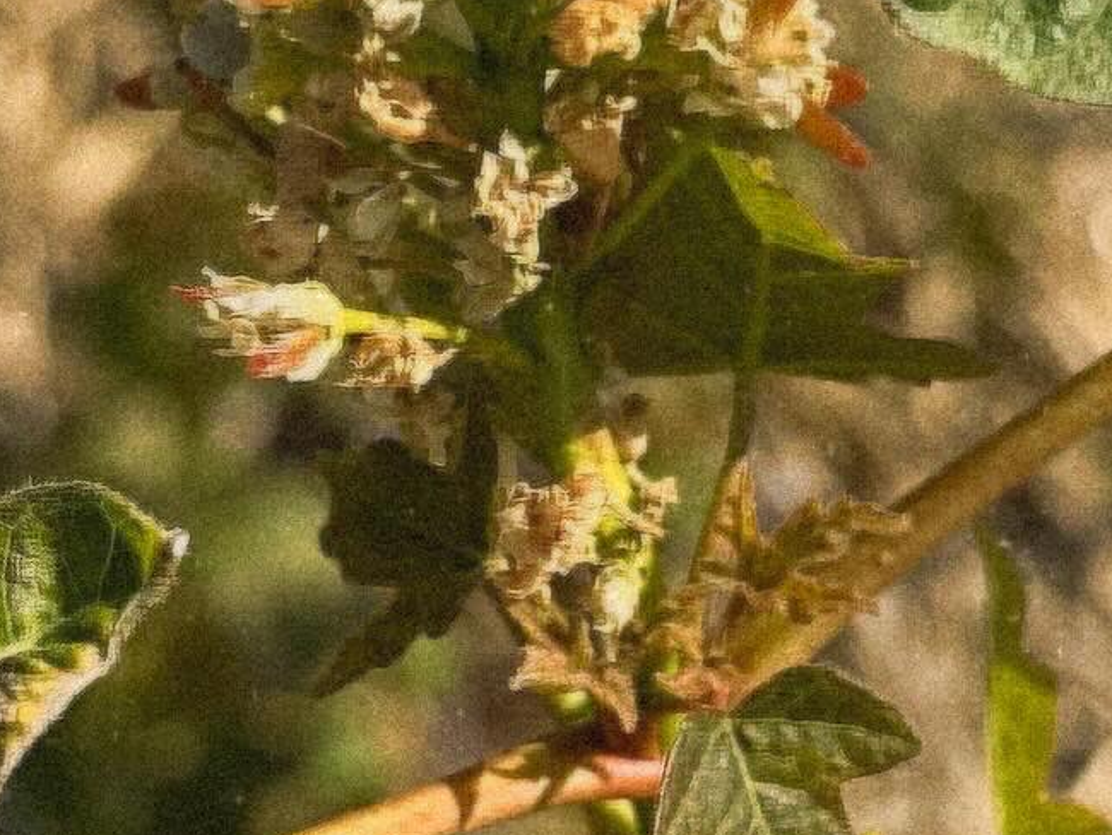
[request] what depth is the green stem at x=1104, y=390 at
Round it. Tell me briefly.
[reply] It's 16 in away.
[request] What distance is the surface at x=454, y=478 from the camera at? Round it. Tell me briefly.
[reply] Maybe 16 in.
[request] the depth at the creamy white flower at x=274, y=324? Round it. Tell me briefly.
[reply] Somewhere near 14 in.
[request] In this picture, how far from the camera is the surface at x=722, y=787? Round it. Tell me briefly.
[reply] I'd estimate 15 in.
